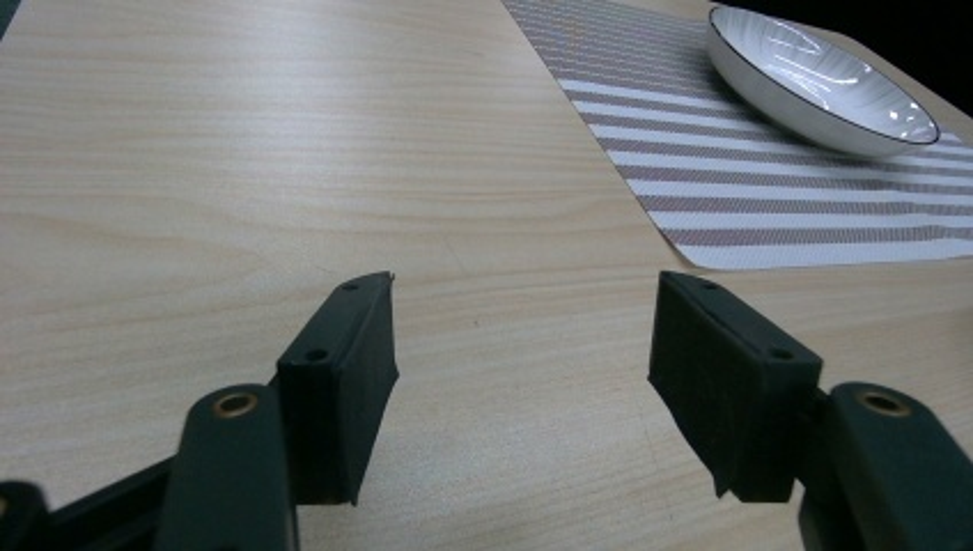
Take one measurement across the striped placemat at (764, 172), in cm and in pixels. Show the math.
Actual size ≈ 26.1 cm
Edge pixels: (556, 79), (952, 256)
Size in pixels = √((952 − 556)² + (256 − 79)²) = 434 px
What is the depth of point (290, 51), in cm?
22.7
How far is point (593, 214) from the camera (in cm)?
21.6
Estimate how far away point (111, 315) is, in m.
0.124
